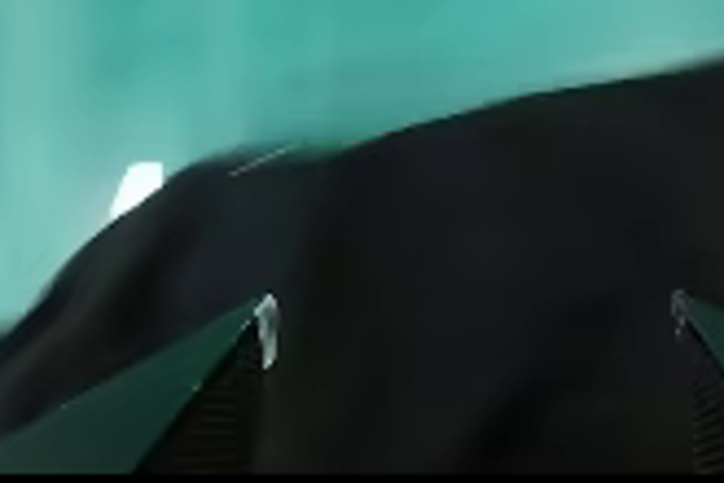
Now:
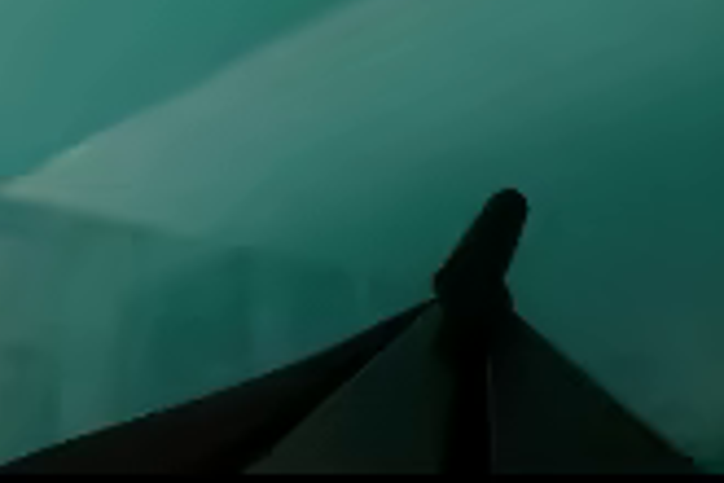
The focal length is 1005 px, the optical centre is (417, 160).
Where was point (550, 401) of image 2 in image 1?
on the gripper
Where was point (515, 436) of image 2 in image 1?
on the gripper
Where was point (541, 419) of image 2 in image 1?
on the gripper
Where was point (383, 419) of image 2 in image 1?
on the gripper
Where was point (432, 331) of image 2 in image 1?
on the gripper
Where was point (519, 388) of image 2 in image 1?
on the gripper
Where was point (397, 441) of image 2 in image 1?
on the gripper
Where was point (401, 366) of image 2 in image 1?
on the gripper
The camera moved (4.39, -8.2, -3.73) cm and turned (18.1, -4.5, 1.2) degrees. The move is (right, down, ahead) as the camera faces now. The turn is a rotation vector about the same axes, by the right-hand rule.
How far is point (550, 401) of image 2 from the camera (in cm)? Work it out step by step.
In image 1: it moves with the camera, so can't triangulate
Estimated depth ≈ 12.0 cm
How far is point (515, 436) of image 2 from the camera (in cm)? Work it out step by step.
In image 1: it moves with the camera, so can't triangulate
Estimated depth ≈ 11.3 cm
